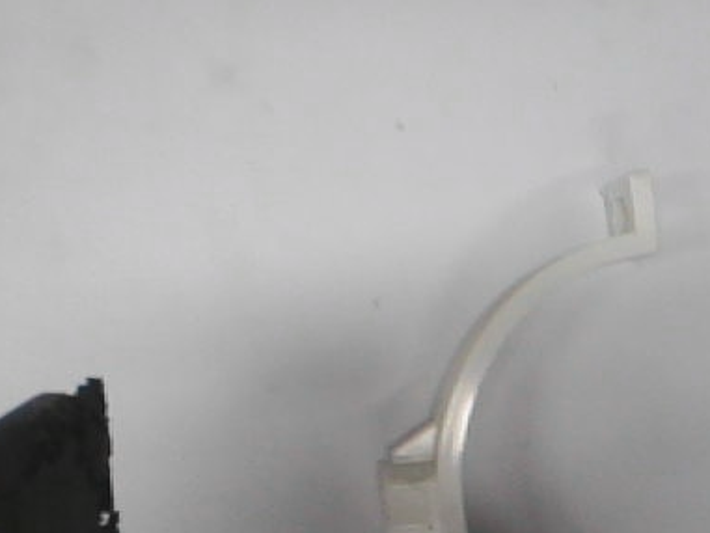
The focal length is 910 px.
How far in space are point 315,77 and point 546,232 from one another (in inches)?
2.80

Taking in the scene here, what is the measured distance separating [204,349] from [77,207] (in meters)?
0.046

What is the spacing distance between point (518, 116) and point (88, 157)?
108 mm

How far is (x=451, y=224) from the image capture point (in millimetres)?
231

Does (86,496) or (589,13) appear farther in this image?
(589,13)

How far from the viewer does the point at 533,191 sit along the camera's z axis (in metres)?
0.233

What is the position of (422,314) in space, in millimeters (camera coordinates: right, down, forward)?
(17, 12, 228)

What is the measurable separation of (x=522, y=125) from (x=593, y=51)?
28 millimetres

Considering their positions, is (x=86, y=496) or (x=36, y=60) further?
(x=36, y=60)

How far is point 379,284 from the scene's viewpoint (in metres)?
0.229

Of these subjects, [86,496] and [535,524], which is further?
[535,524]

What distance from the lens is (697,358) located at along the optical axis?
0.231 meters

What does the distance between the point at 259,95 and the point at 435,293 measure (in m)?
0.066

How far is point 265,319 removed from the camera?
0.226 m

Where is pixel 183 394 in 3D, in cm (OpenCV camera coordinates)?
(-4.1, 3.0, 22.4)

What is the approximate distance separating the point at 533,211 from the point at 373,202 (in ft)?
0.136

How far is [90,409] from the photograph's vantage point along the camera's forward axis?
0.328ft

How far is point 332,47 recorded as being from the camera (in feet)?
0.766

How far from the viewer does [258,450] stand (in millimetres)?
223

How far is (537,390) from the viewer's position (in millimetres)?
228

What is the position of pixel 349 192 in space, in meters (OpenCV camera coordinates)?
(-0.001, -0.019, 0.230)
